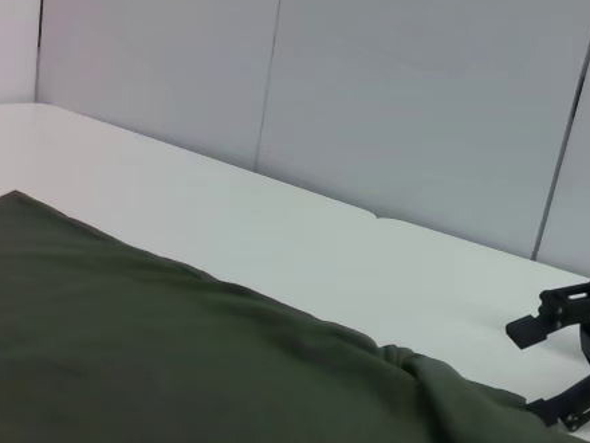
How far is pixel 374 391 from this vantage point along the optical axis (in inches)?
20.40

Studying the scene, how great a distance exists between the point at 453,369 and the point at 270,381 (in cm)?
12.9

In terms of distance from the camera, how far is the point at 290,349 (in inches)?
22.11

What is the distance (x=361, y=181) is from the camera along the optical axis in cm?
97.9

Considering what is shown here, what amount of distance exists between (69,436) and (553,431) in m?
0.285

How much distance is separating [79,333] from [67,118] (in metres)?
0.656

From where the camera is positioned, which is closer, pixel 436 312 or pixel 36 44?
pixel 436 312

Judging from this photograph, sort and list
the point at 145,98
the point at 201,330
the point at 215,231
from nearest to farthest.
the point at 201,330 → the point at 215,231 → the point at 145,98

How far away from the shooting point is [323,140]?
39.20 inches

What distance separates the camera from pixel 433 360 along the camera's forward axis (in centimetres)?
56.0

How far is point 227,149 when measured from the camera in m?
1.074

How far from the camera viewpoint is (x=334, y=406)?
0.502 metres

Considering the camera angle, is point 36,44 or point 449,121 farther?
point 36,44

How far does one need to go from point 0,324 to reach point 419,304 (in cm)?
33.6

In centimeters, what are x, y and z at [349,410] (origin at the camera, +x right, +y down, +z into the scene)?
(3.3, 11.6, 49.9)

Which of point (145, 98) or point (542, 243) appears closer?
point (542, 243)

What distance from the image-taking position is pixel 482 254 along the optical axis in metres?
0.869

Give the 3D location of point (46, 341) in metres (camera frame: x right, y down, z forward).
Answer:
(-0.158, 0.077, 0.529)

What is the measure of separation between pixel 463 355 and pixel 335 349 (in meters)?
0.116

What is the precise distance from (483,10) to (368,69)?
149mm

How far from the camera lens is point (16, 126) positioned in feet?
3.478

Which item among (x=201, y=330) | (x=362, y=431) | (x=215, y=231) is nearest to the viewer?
(x=362, y=431)

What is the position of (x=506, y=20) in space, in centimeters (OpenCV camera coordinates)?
(22.1, -21.0, 85.4)
